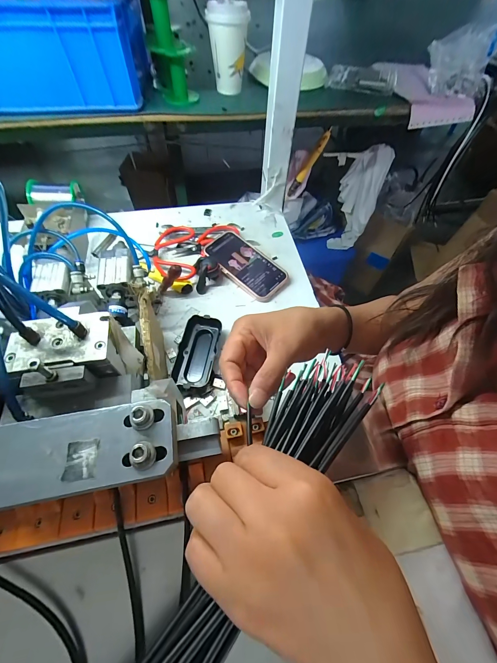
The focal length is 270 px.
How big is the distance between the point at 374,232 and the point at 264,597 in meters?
1.20

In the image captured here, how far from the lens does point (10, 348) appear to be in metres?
0.20

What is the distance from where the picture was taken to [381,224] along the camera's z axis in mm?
1066

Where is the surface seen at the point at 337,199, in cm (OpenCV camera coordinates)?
(31.7, -46.9, 97.7)

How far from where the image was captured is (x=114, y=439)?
0.15 metres

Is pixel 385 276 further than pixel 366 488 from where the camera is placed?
Yes

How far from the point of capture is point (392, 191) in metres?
1.06

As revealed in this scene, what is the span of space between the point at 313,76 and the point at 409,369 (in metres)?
0.66

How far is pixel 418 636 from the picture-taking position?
0.369 feet

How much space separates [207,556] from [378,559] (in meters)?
0.08

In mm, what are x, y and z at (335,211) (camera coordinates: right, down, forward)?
(327, -452, 1031)

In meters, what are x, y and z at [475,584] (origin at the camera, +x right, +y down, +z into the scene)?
(0.138, 0.153, 0.166)

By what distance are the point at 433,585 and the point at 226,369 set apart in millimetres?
202

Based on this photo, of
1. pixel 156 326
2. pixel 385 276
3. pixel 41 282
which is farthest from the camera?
pixel 385 276

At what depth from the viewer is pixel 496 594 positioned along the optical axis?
15.5 centimetres

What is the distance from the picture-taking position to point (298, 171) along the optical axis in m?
0.80

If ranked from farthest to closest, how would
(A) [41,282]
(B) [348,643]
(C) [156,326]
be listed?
1. (C) [156,326]
2. (A) [41,282]
3. (B) [348,643]

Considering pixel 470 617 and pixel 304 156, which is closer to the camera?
pixel 470 617

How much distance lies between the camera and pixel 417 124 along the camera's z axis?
571 millimetres

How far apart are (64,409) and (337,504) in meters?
0.19

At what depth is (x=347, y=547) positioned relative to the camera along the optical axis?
0.12 m

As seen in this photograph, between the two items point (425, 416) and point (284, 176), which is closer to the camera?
point (425, 416)

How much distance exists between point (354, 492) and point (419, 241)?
117.6 centimetres
